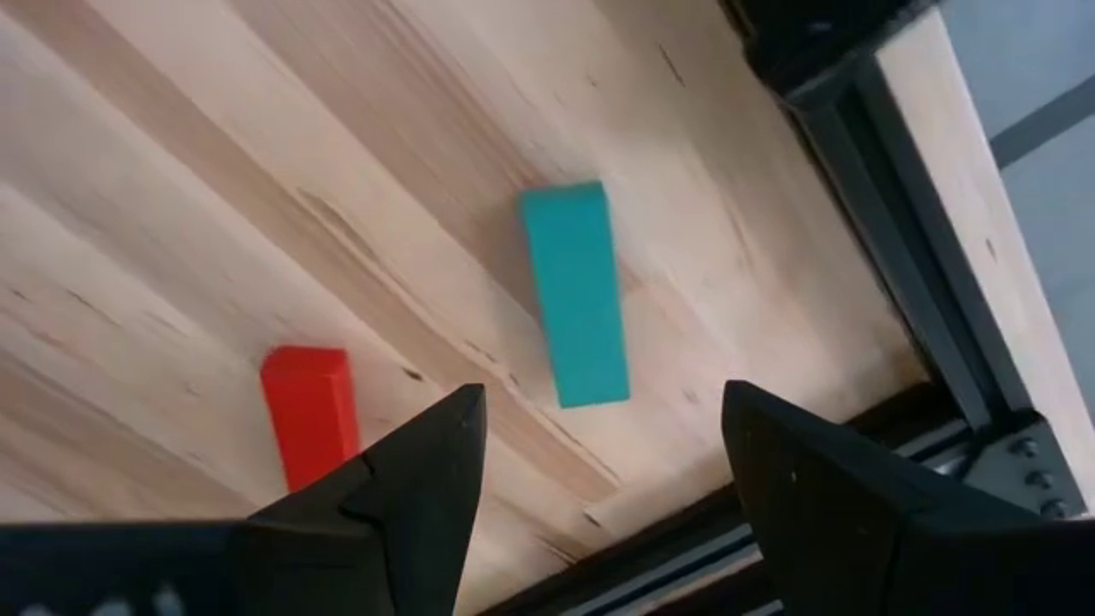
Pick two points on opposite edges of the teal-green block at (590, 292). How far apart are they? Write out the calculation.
Real size ≈ 2.3 cm
Opposite edges: (540, 300), (618, 289)
Apparent size = √((618 - 540)² + (300 - 289)²) = 79 px
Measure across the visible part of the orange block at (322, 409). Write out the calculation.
Real size ≈ 2.6 cm
Opposite edges: (275, 422), (353, 402)
Apparent size = √((353 - 275)² + (422 - 402)²) = 81 px
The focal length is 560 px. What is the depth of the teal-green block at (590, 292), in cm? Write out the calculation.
Depth = focal length × real size / apparent size = 560 × 2.3 / 79 = 16.3 cm
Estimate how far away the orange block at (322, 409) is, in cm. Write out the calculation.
Depth = focal length × real size / apparent size = 560 × 2.6 / 81 = 18.0 cm
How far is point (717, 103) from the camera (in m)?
0.152
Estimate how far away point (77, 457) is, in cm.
21.0
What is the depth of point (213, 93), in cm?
14.7
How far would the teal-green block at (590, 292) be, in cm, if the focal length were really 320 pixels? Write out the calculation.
Depth = focal length × real size / apparent size = 320 × 2.3 / 79 = 9.3 cm
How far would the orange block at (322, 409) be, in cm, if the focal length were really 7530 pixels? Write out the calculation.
Depth = focal length × real size / apparent size = 7530 × 2.6 / 81 = 241.7 cm
